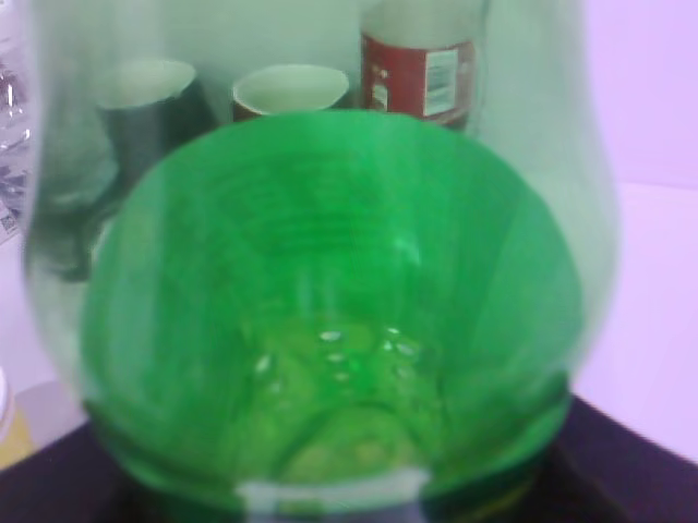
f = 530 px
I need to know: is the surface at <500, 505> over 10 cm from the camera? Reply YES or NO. NO
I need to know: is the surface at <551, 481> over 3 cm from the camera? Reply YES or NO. YES
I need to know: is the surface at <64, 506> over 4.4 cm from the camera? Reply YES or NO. YES
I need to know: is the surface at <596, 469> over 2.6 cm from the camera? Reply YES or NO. YES
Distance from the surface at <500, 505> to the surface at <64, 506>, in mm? ~59 mm
